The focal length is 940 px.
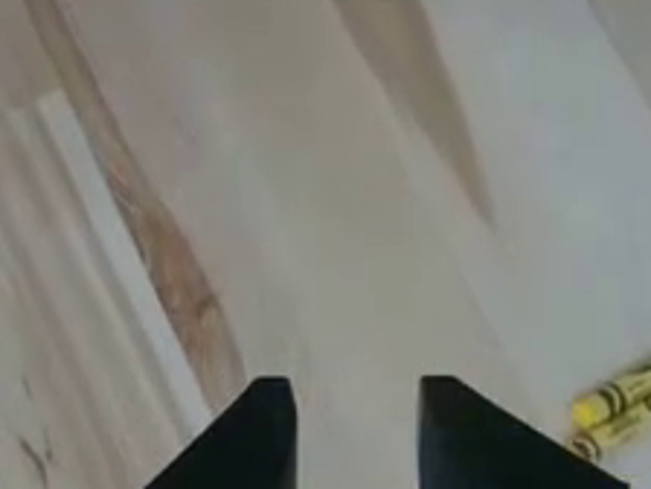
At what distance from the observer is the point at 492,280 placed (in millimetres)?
297

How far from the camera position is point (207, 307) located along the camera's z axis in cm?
28.1

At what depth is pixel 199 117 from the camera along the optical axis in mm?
298

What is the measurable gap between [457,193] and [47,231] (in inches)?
5.06

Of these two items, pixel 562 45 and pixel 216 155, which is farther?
pixel 562 45

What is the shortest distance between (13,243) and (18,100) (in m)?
0.047

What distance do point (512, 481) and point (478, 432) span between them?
12 mm

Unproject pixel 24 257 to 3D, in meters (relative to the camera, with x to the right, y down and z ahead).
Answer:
(-0.090, 0.004, 0.277)

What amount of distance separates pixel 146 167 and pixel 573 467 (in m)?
0.227

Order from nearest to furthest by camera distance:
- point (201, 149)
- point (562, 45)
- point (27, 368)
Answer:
point (27, 368) < point (201, 149) < point (562, 45)

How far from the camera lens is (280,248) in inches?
11.41

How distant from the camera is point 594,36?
0.328m

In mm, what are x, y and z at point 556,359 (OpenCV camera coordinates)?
(70, 35, 292)

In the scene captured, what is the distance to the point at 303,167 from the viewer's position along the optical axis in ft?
0.980

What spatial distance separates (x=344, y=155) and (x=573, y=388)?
0.331 feet

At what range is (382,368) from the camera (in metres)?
0.283

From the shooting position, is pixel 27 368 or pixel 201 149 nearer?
pixel 27 368

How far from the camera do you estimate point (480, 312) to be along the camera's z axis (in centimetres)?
29.3

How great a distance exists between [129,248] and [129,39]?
0.232 ft

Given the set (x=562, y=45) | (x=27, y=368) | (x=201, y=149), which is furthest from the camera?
(x=562, y=45)

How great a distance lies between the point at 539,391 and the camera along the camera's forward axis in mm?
288

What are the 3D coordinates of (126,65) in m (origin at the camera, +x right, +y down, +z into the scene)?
(-0.064, -0.057, 0.300)

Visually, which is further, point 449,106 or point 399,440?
point 449,106
